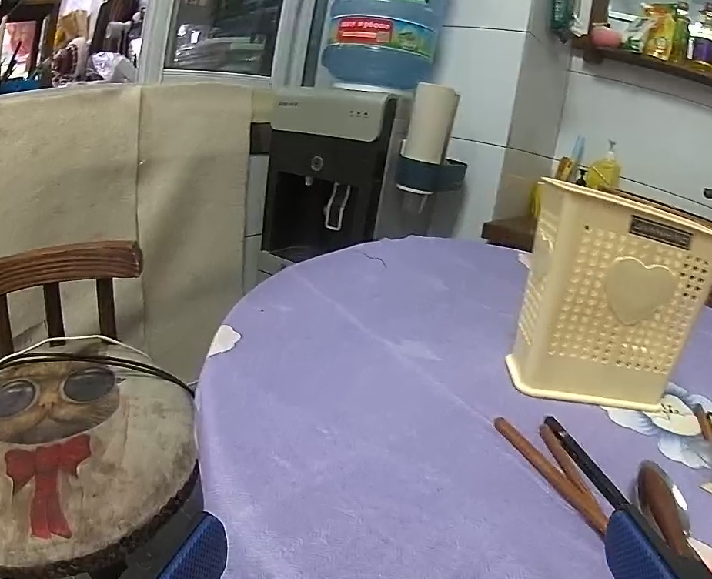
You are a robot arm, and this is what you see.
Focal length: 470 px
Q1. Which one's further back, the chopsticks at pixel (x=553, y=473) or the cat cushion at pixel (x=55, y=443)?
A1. cat cushion

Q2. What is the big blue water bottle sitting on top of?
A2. The water dispenser

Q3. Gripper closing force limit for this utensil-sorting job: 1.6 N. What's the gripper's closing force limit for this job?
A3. 1.6 N

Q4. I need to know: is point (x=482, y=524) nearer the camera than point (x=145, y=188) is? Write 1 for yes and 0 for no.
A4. 1

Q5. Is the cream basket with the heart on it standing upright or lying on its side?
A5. Standing upright

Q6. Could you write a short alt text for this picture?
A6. A round table with a purple cover holds a cream basket and some utensils, with a chair and a water dispenser nearby.

